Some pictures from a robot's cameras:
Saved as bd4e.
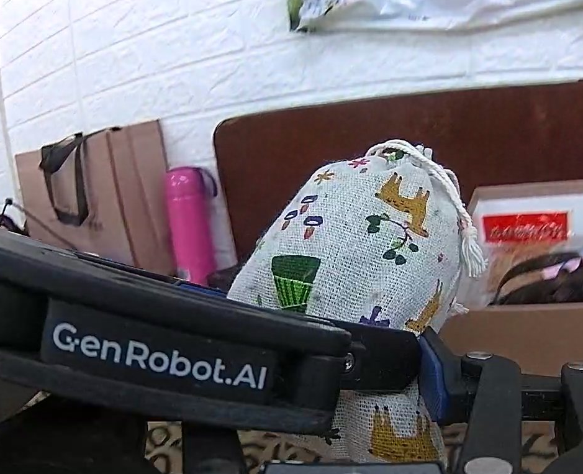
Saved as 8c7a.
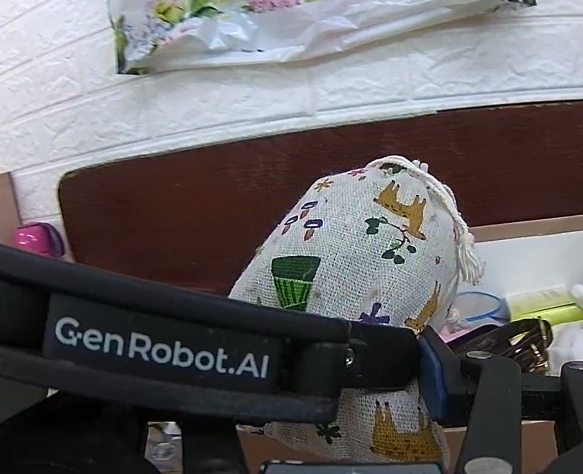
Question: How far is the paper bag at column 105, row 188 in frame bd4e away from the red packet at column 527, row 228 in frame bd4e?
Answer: It's about 59.7 cm.

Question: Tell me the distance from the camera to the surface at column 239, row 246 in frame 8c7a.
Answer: 50.9 cm from the camera.

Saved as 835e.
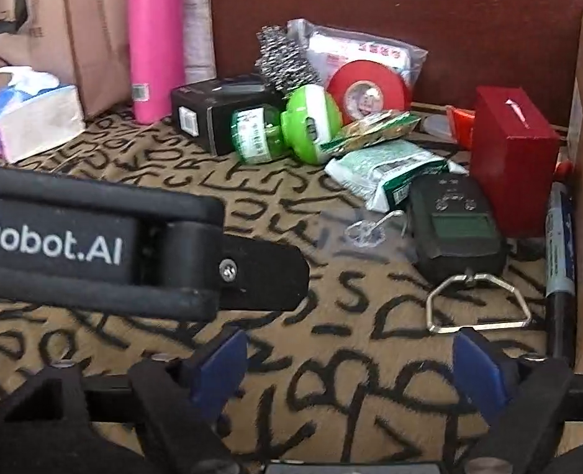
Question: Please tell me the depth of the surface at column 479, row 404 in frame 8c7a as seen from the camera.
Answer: Close to 7.4 cm.

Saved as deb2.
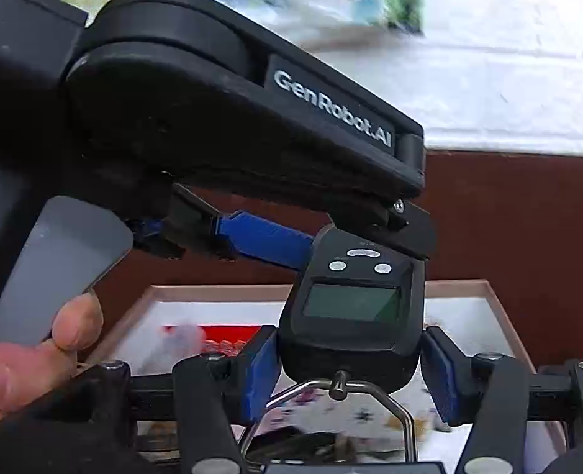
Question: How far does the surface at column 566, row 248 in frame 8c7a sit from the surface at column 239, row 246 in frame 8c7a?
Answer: Just about 34.0 cm.

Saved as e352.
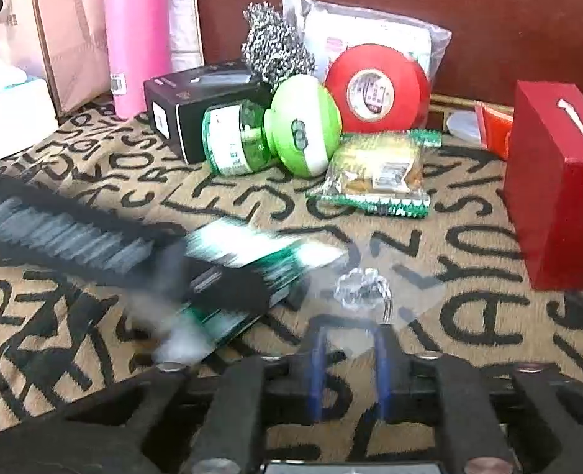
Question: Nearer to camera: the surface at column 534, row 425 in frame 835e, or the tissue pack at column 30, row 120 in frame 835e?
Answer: The surface at column 534, row 425 in frame 835e sits closer.

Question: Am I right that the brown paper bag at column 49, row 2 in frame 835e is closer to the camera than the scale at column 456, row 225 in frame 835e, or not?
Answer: No.

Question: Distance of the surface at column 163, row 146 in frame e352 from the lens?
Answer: That's 34.1 cm.

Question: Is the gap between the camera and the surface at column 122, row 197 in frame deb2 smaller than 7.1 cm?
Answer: No.

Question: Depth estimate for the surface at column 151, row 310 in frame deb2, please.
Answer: That's 40.1 cm.

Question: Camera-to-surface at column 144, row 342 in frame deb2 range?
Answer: That's 38.1 cm.

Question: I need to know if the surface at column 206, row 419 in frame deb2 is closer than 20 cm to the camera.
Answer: Yes.

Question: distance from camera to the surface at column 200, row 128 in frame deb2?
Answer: About 8.9 cm.

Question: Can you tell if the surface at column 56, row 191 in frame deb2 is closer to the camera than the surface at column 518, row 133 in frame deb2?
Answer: Yes.

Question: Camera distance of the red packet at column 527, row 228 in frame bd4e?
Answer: It's 47.7 cm away.

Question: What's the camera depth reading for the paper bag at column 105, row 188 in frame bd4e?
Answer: Roughly 67.9 cm from the viewpoint.

